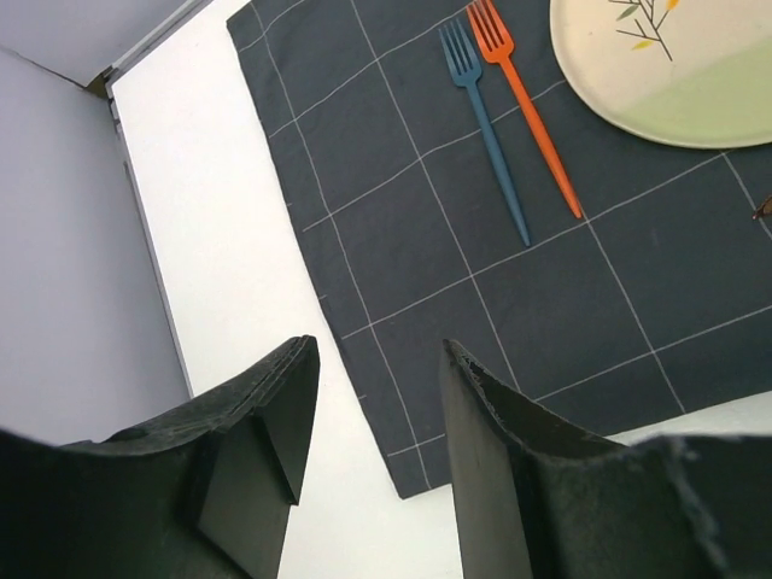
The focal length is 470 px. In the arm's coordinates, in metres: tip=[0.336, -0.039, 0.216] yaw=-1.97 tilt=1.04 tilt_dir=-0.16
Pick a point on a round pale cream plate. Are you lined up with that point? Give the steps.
Round pale cream plate: pixel (677, 71)
Going straight down, the gripper lands at: (496, 343)
Offset right in the image ≈ 0.119 m
Offset up in the image ≈ 0.173 m
Image right, in the arm's axes = (cos(yaw), sin(yaw)) = (cos(-1.97), sin(-1.97)) = (-0.389, -0.921)
Image up, in the arm's axes = (-sin(yaw), cos(yaw)) = (0.921, -0.389)
Move = offset right * image right + offset up * image up = 0.119 * (-0.389, -0.921) + 0.173 * (0.921, -0.389) = (0.113, -0.177) m
New position = tip + move = (0.336, -0.039) + (0.113, -0.177) = (0.449, -0.216) m
Length of the move = sqrt(0.113^2 + (-0.177)^2) = 0.210 m
Lined up (within 0.02 m)? 0.210 >= 0.02, so no
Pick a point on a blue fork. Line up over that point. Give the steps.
Blue fork: pixel (465, 66)
Going straight down, the gripper lands at: (496, 343)
Offset right in the image ≈ -0.020 m
Offset up in the image ≈ 0.209 m
Image right, in the arm's axes = (cos(yaw), sin(yaw)) = (cos(-1.97), sin(-1.97)) = (-0.389, -0.921)
Image up, in the arm's axes = (-sin(yaw), cos(yaw)) = (0.921, -0.389)
Move = offset right * image right + offset up * image up = -0.020 * (-0.389, -0.921) + 0.209 * (0.921, -0.389) = (0.200, -0.063) m
New position = tip + move = (0.336, -0.039) + (0.200, -0.063) = (0.536, -0.102) m
Length of the move = sqrt(0.200^2 + (-0.063)^2) = 0.210 m
Lined up before the move (within 0.02 m)? 0.210 >= 0.02, so no
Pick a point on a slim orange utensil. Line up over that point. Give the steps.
Slim orange utensil: pixel (495, 39)
Going straight down, the gripper lands at: (496, 343)
Offset right in the image ≈ 0.004 m
Offset up in the image ≈ 0.224 m
Image right, in the arm's axes = (cos(yaw), sin(yaw)) = (cos(-1.97), sin(-1.97)) = (-0.389, -0.921)
Image up, in the arm's axes = (-sin(yaw), cos(yaw)) = (0.921, -0.389)
Move = offset right * image right + offset up * image up = 0.004 * (-0.389, -0.921) + 0.224 * (0.921, -0.389) = (0.205, -0.091) m
New position = tip + move = (0.336, -0.039) + (0.205, -0.091) = (0.541, -0.130) m
Length of the move = sqrt(0.205^2 + (-0.091)^2) = 0.224 m
Lined up before the move (within 0.02 m)? 0.224 >= 0.02, so no
